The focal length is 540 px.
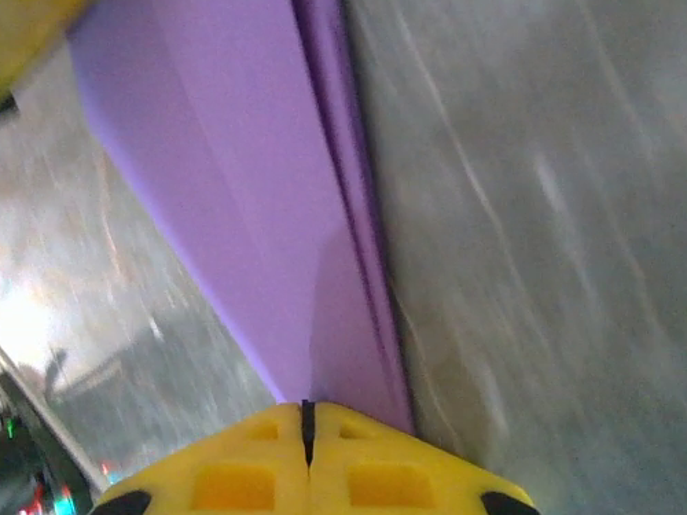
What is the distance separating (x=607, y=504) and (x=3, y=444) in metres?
0.404

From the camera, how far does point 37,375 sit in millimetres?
317

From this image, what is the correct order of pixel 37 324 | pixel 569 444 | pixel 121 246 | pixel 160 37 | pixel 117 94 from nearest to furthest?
pixel 569 444 → pixel 160 37 → pixel 117 94 → pixel 121 246 → pixel 37 324

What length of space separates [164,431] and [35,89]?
113 millimetres

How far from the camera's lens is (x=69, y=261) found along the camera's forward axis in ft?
0.611

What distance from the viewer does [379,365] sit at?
3.07 inches

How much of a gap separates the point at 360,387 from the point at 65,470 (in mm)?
326

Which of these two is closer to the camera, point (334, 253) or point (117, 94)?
point (334, 253)

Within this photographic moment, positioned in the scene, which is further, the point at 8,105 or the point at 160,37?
the point at 8,105

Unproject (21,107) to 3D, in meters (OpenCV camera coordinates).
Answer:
(-0.109, -0.051, 0.173)

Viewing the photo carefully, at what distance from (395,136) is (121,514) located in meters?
0.053

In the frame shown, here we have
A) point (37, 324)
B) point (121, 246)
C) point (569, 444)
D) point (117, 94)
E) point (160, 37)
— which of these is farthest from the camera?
point (37, 324)

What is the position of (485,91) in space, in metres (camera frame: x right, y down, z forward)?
(0.014, -0.017, 0.054)

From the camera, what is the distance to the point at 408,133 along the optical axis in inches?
2.45

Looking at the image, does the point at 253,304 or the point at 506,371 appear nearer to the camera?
the point at 506,371

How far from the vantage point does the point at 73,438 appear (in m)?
0.293

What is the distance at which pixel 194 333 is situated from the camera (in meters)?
0.125

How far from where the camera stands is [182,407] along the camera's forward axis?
147mm

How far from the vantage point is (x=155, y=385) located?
0.158 meters

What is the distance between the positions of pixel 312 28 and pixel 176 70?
1.49 inches

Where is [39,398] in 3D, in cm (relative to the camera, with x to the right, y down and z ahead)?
(-20.1, 9.4, 34.7)

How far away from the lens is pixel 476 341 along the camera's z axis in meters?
0.065

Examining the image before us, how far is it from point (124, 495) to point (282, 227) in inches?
1.68
